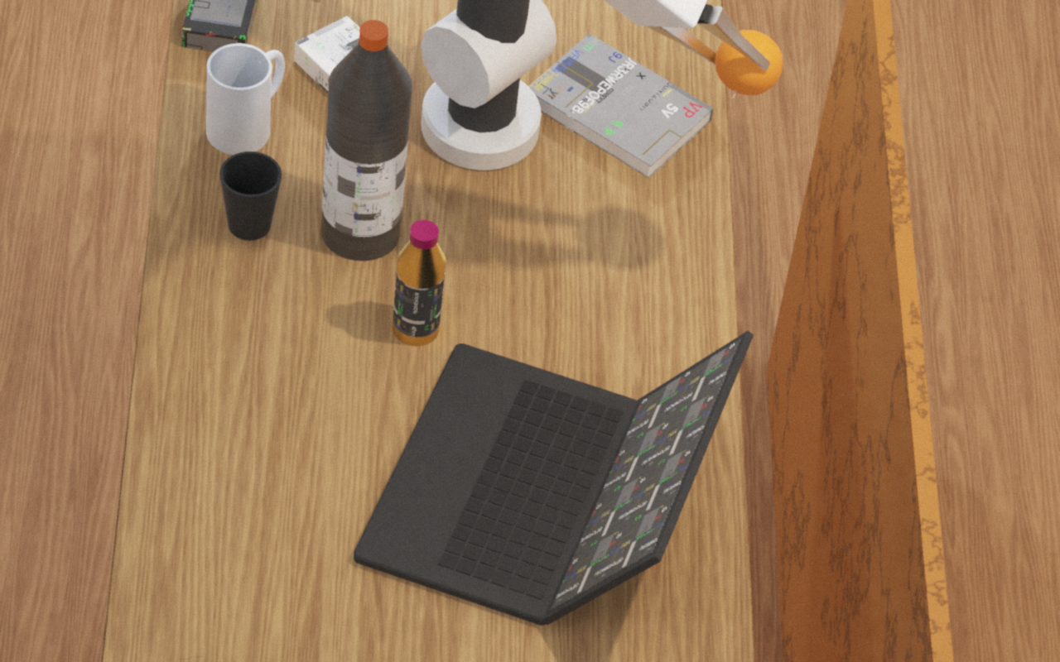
Question: Please, the length of the book? A rough figure will do. Don't use digits.
Answer: Eighteen centimetres.

Question: Give me the width of the bottle at (x=366, y=148), please. A rough figure will do. Don't use digits.
Answer: Nine centimetres.

Question: Check whether the cup at (x=250, y=193) measures more than 3 centimetres from side to side. True or false?
Answer: True.

Question: how far is the book at (x=619, y=105) from the cup at (x=250, y=193) in real life
A rough figure will do. Don't use digits.
Answer: Forty-five centimetres.

